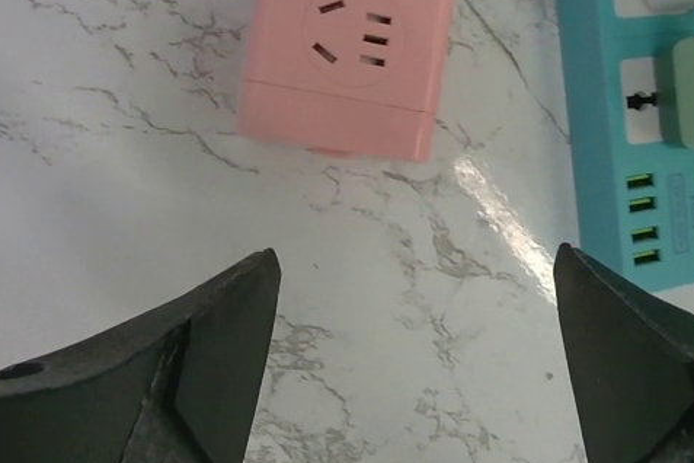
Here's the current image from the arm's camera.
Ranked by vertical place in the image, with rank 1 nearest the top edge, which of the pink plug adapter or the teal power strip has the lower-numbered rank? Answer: the pink plug adapter
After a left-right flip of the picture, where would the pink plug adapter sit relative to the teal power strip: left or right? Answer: right
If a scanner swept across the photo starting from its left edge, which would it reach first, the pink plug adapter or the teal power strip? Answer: the pink plug adapter
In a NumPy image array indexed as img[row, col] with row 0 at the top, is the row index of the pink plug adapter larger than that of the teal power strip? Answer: no
